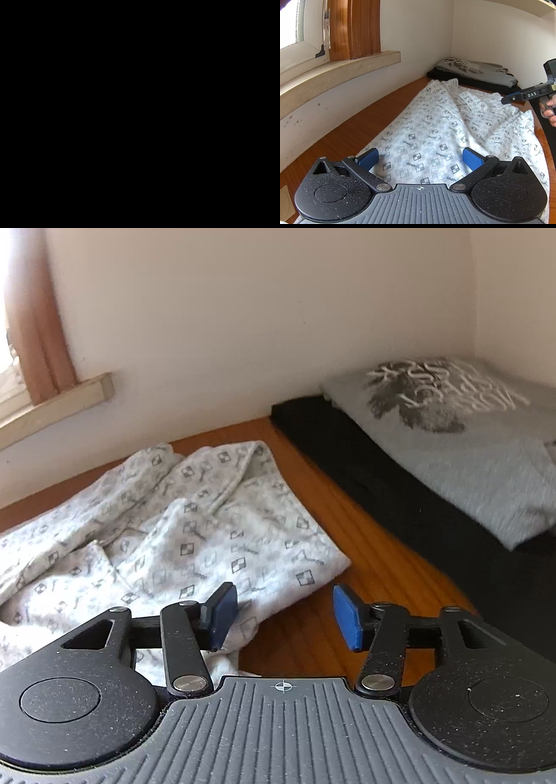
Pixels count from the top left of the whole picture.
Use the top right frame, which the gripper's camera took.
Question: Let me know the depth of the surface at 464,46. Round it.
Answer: The camera is 64 cm from the surface at 464,46.

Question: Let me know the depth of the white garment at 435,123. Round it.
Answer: The camera is 20 cm from the white garment at 435,123.

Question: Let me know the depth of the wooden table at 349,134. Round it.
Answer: The camera is 20 cm from the wooden table at 349,134.

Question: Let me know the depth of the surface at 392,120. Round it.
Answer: The camera is 24 cm from the surface at 392,120.

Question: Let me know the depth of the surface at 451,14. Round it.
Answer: The camera is 52 cm from the surface at 451,14.

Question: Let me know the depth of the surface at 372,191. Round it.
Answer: The camera is 6 cm from the surface at 372,191.

